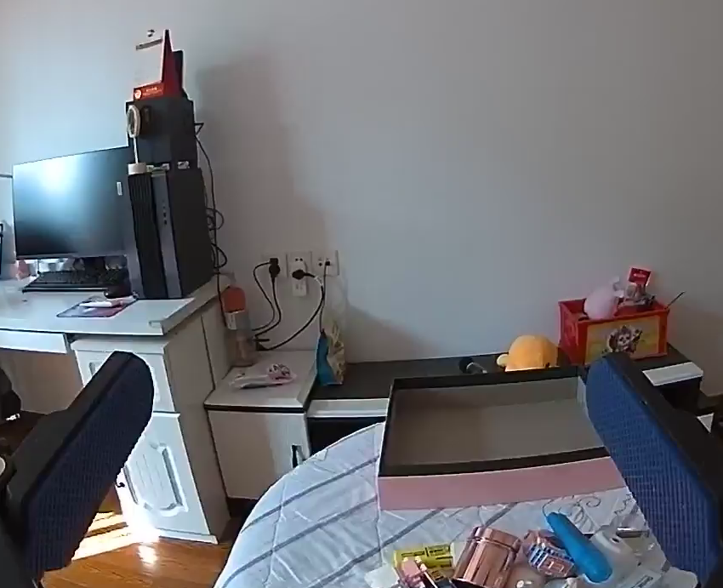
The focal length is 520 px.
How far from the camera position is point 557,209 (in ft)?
5.374

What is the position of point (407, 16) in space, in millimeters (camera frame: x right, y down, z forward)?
(153, -898, 1535)

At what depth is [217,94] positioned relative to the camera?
164.5 centimetres

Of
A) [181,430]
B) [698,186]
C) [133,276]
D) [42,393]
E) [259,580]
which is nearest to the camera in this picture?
[259,580]

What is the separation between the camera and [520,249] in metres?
1.679

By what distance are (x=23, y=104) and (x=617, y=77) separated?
2.288m

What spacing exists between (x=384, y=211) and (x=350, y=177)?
155 millimetres

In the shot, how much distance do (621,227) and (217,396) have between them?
1420 mm

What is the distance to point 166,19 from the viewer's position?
1596mm

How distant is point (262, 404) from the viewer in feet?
4.805

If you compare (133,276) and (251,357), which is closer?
(133,276)

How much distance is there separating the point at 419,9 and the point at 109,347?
1406 mm

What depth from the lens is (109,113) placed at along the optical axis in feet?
5.552

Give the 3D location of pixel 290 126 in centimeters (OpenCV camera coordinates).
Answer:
(-23.6, -54.6, 164.9)

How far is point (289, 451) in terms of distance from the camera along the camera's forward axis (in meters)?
1.490

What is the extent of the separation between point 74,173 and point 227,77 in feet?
2.089

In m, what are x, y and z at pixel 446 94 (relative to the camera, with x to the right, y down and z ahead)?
(0.275, -0.638, 1.585)

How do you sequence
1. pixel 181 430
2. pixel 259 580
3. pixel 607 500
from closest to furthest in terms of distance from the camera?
pixel 259 580
pixel 607 500
pixel 181 430

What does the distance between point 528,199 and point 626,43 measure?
66.3 centimetres

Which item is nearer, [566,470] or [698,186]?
[566,470]

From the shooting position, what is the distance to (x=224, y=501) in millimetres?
1548

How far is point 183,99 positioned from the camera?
4.837 feet
